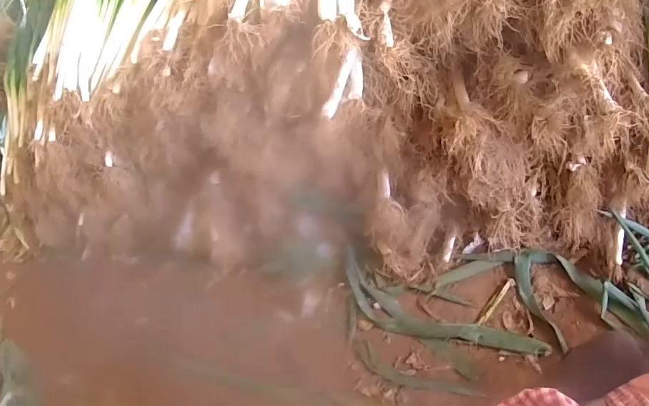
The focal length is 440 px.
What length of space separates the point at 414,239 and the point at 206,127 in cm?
48.0

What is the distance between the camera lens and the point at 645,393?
0.257 m

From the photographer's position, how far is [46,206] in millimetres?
1329

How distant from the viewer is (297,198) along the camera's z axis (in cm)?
95.1

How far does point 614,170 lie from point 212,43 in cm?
77.6

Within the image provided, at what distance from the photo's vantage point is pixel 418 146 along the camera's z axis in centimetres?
82.3

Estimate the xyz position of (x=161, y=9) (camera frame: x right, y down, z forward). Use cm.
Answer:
(-36.1, -44.3, 88.3)

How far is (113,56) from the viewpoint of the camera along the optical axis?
958 mm

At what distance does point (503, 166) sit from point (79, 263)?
4.941ft

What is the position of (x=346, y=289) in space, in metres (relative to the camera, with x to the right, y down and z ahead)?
(0.050, 0.191, 0.963)

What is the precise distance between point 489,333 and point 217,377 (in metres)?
0.597

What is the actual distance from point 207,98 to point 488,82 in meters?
0.531

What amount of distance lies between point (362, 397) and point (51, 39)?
1.210 m

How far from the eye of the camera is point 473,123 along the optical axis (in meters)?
0.720

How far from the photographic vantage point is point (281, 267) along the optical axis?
3.403 feet

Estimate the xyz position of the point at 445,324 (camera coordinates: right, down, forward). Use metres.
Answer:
(0.247, 0.241, 0.848)

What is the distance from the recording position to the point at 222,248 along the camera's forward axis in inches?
42.97

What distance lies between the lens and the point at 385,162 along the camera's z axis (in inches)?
34.00
